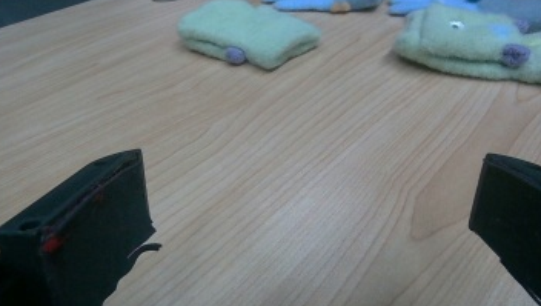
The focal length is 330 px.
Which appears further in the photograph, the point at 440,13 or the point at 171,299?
the point at 440,13

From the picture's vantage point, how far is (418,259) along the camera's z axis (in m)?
0.132

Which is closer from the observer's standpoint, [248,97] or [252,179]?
[252,179]

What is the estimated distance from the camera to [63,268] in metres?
0.061

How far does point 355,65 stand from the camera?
0.248 metres

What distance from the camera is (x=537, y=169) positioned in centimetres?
7.6

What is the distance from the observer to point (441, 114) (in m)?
0.197

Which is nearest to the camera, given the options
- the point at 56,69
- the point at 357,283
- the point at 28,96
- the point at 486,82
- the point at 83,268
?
the point at 83,268

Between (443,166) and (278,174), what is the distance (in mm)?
84

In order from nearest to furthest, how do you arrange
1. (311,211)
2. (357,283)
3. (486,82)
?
(357,283)
(311,211)
(486,82)

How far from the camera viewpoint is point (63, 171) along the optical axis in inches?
7.49

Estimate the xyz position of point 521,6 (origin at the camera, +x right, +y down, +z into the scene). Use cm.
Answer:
(20.2, -11.7, 26.0)

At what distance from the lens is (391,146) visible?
0.592ft

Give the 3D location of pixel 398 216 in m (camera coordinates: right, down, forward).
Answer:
(0.057, 0.028, 0.148)

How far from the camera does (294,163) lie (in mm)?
178

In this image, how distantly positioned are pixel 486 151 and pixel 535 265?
0.390 ft

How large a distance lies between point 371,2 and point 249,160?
22.6cm

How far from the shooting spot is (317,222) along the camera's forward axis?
14.9 centimetres

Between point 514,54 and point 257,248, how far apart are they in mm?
203

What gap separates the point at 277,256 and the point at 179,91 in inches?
6.02

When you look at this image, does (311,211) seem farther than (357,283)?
Yes

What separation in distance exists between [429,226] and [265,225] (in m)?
0.072

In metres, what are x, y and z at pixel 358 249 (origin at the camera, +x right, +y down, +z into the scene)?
(0.037, 0.040, 0.137)
